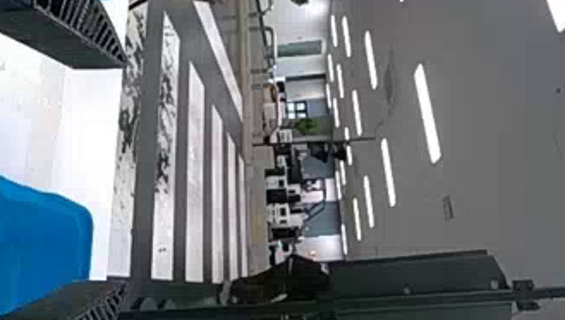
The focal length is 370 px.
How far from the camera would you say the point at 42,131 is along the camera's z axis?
18.32 inches

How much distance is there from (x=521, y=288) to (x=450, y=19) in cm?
325.2

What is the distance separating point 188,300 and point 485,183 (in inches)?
112.16

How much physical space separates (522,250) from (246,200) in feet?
15.521

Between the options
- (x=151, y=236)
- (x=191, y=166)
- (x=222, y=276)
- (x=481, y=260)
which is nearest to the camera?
(x=481, y=260)

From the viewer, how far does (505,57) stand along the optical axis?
3.022 metres

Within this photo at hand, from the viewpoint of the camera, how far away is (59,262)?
40.3 centimetres

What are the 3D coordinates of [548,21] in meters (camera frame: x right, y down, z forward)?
(1.720, -0.896, 2.524)

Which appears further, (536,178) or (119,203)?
(536,178)

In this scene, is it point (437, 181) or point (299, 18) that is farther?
point (299, 18)

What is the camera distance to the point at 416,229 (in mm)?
5473

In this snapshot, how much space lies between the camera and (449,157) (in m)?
4.213

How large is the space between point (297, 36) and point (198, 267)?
619.5 cm

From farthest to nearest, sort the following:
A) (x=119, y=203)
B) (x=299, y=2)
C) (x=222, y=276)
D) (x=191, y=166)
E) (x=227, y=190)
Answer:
(x=299, y=2)
(x=227, y=190)
(x=222, y=276)
(x=191, y=166)
(x=119, y=203)

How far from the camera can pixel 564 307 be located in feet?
8.047

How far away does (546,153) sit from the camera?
2.595m

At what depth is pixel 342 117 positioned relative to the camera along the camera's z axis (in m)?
8.153

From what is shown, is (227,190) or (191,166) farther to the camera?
(227,190)

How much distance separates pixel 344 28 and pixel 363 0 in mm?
875

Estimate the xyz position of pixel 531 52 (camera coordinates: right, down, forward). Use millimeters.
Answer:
(1733, -748, 2704)

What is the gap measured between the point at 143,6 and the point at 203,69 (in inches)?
65.66

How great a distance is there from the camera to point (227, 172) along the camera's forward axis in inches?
208.79

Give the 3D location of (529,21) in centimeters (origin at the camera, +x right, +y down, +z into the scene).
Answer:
(172.8, -96.9, 272.2)
